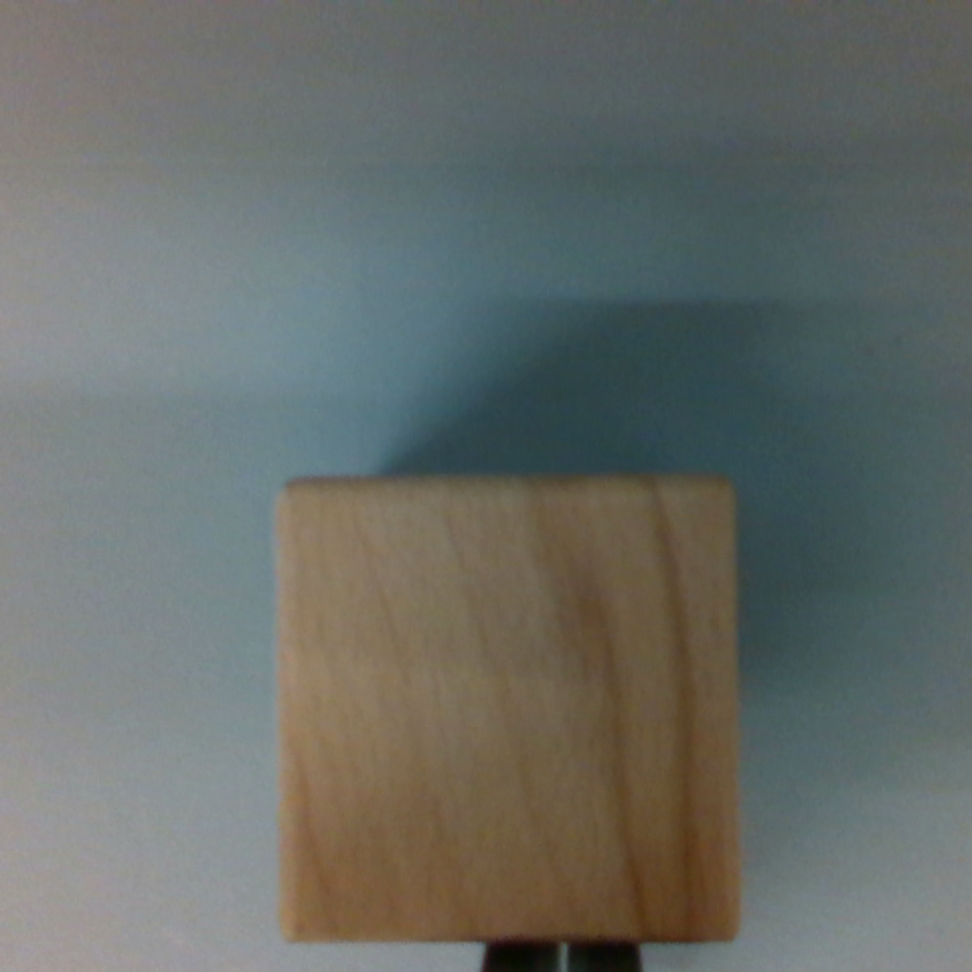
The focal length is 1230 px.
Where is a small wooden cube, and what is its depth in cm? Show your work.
Pixel: (511, 679)
Edges: (280, 711), (736, 708)
Size in the image = √((736 - 280)² + (711 - 708)²) = 456 px
Real size ≈ 4.3 cm
Distance from the camera = focal length · real size / size in the image = 1230 · 4.3 / 456 = 11.6 cm
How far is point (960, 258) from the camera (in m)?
0.16
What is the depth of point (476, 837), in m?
0.12
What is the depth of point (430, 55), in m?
0.16
